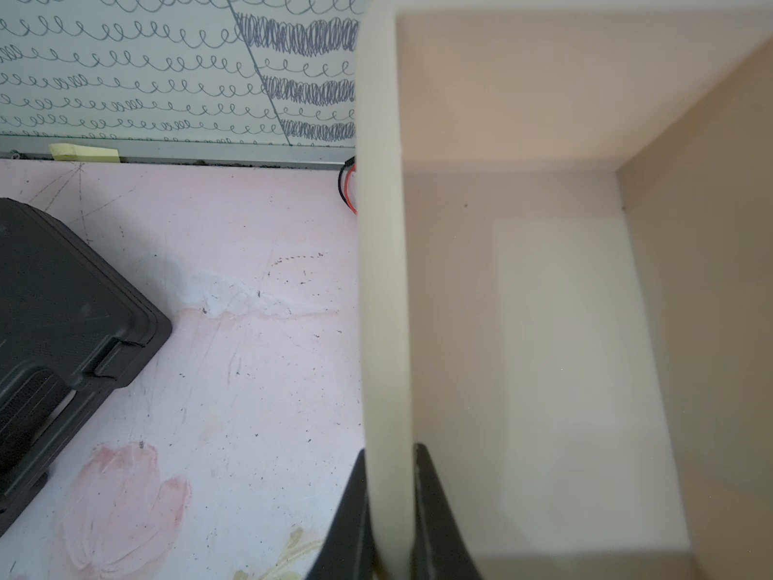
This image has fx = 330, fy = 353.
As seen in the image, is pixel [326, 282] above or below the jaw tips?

Pixel [326, 282] appears above the jaw tips in the image.

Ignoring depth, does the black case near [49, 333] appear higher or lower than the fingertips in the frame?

In the frame, the black case near [49, 333] appears higher than the fingertips.

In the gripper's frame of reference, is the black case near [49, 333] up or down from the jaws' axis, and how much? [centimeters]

Shift 6.7 centimeters down.

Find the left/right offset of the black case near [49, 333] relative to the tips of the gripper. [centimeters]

It's 28.1 centimeters to the left.

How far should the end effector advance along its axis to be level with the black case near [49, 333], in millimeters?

Still 158 millimeters.

